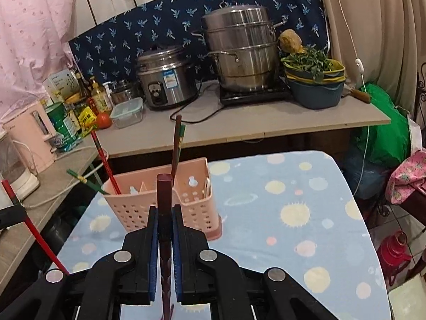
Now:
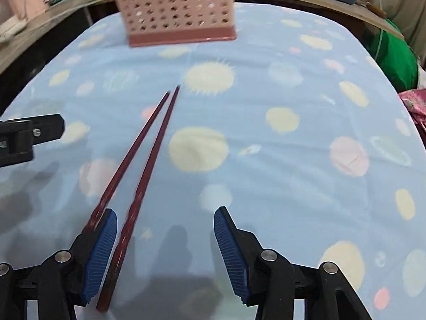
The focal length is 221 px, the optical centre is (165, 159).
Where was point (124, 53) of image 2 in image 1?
hidden
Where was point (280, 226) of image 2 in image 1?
out of view
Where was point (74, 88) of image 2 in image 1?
hidden
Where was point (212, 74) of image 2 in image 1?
hidden
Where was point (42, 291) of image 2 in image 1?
on the gripper
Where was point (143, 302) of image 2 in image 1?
out of view
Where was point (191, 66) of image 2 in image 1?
hidden
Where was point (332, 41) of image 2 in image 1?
[312, 202]
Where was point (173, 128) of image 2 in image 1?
out of view
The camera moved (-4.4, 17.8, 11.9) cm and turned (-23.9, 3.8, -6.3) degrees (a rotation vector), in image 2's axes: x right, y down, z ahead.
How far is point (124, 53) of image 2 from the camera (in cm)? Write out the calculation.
In image 1: hidden, so can't triangulate
Depth: about 33.6 cm
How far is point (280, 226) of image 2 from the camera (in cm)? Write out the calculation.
In image 1: out of view, so can't triangulate
Depth: about 14.1 cm
